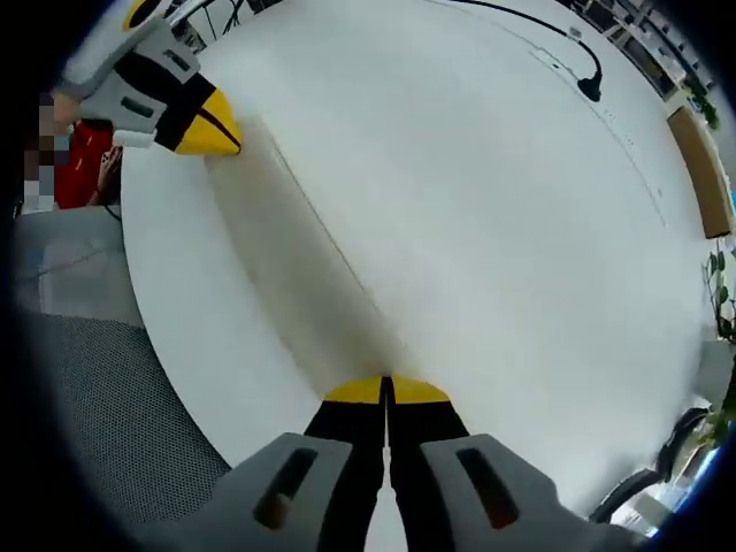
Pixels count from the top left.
How far from the camera would you say the spot at (x=294, y=138) is (cm)? Digits only.
16.9
What distance separates the spot at (x=480, y=400) from the camera (cm)? Digits only.
14.2
For this image, is the spot at (x=275, y=159) less than 10 cm away from the camera? Write 1 for yes and 0 for no.
0
Quick sanity check: the spot at (x=357, y=208) more than 8.1 cm out from the camera? Write 1 for yes and 0 for no.
1
Measure how far the spot at (x=357, y=208) and the spot at (x=294, y=138) are from each other. (in cm) Digits only.
8.7
Distance of the spot at (x=499, y=384) from the lens (cm)? Digits only.
14.2
For the log: distance between the spot at (x=275, y=159) and the spot at (x=360, y=250) (cm)? Digits only.
10.6
